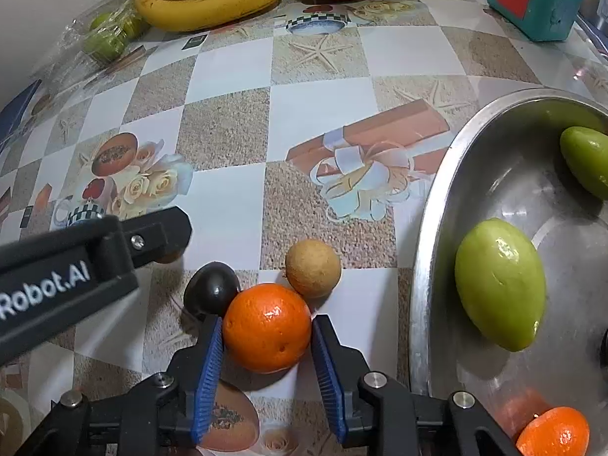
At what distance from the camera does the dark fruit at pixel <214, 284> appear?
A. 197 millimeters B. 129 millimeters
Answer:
B
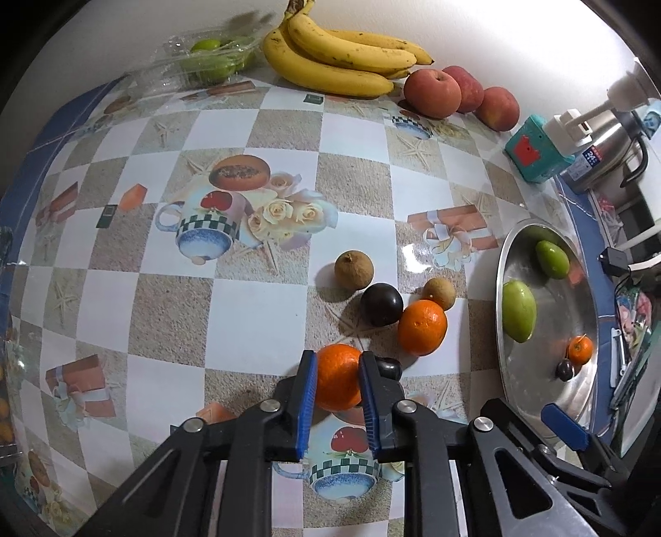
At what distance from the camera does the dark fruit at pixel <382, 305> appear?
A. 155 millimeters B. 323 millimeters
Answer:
A
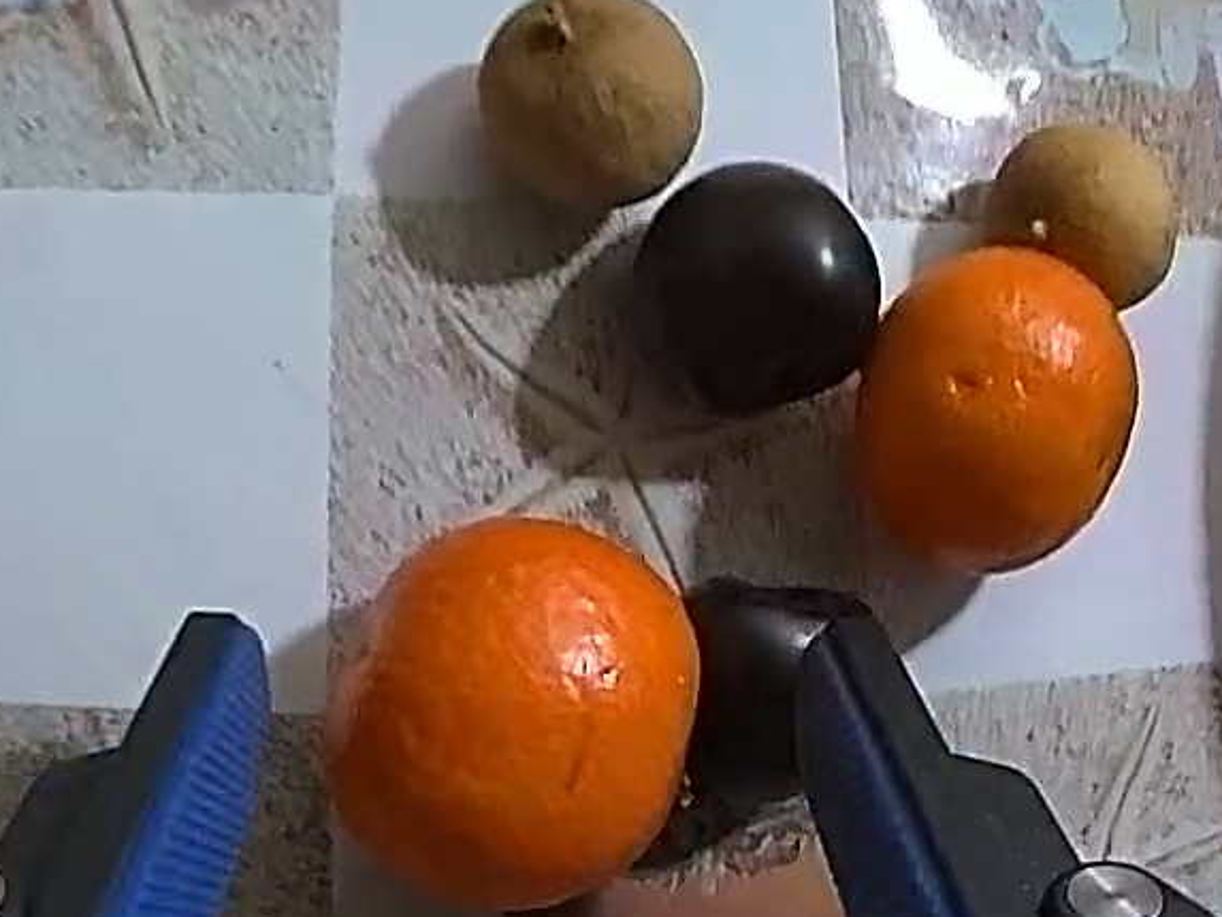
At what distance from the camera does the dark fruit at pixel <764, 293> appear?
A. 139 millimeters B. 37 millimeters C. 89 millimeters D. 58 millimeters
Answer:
A
